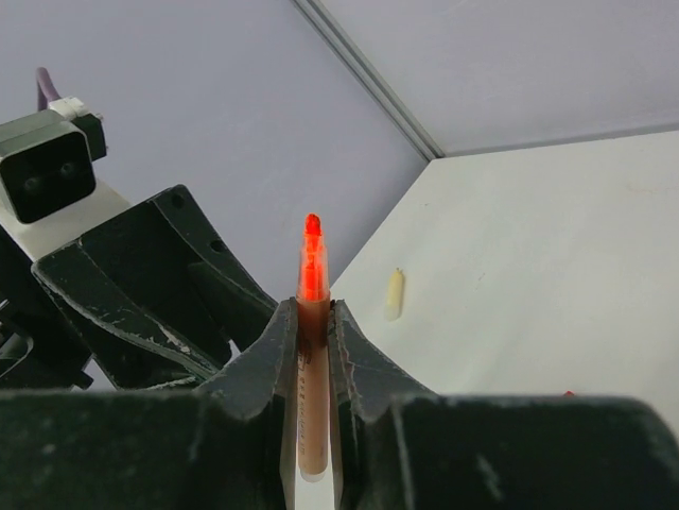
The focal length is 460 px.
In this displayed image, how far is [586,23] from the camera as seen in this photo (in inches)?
21.15

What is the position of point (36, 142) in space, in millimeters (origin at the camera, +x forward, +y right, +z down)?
(196, -134, -50)

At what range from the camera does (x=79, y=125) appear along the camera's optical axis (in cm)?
21.2

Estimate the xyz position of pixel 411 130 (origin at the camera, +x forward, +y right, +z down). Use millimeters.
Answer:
(928, 143, -250)

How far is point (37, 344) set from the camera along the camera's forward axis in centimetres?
29.4

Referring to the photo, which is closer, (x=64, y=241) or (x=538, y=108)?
(x=64, y=241)

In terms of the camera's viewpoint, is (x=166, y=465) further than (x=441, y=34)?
No

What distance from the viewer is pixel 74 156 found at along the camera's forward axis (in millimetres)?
213

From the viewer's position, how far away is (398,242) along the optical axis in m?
0.804

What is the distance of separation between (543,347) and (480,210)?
0.285 metres

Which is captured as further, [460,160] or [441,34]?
[460,160]

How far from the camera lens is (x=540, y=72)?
633mm

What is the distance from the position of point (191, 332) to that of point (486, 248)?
48.0cm

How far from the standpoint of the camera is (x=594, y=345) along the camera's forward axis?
0.424m

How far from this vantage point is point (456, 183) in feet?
2.643

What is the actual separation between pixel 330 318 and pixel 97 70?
0.739m

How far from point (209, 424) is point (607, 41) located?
64.5 centimetres

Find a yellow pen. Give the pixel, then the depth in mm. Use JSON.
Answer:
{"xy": [394, 294], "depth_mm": 690}
